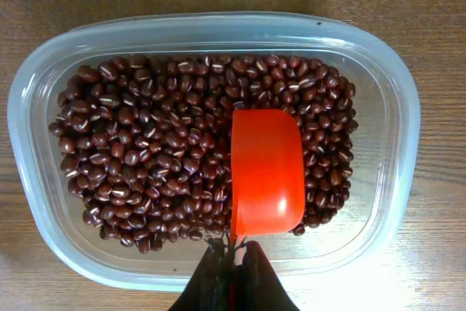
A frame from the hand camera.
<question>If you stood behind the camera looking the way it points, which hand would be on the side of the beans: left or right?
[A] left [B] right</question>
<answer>A</answer>
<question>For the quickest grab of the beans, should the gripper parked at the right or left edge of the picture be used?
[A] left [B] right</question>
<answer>A</answer>
